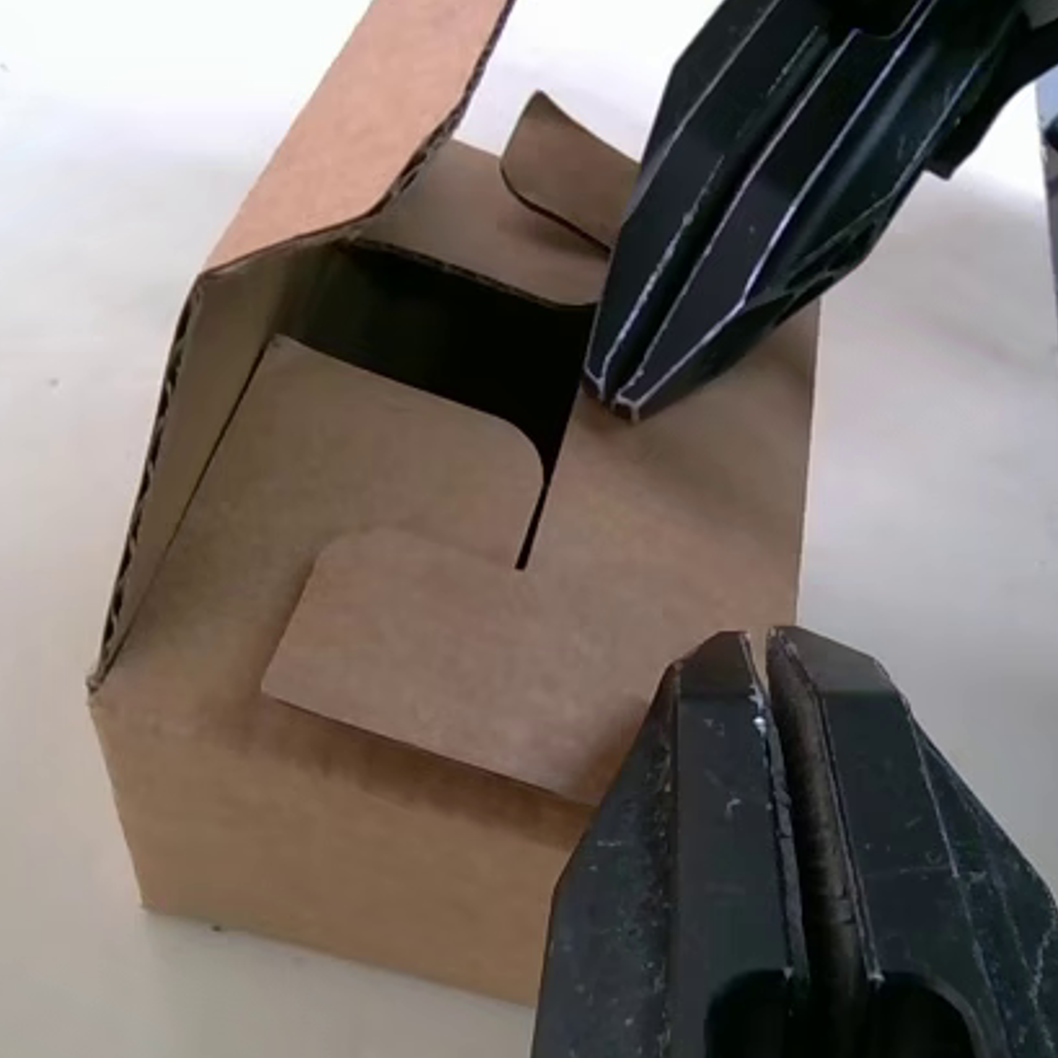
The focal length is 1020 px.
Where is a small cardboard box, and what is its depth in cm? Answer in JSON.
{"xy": [412, 578], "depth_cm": 9.9}
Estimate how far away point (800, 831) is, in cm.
6.9
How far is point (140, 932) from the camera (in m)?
0.133
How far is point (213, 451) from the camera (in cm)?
10.1
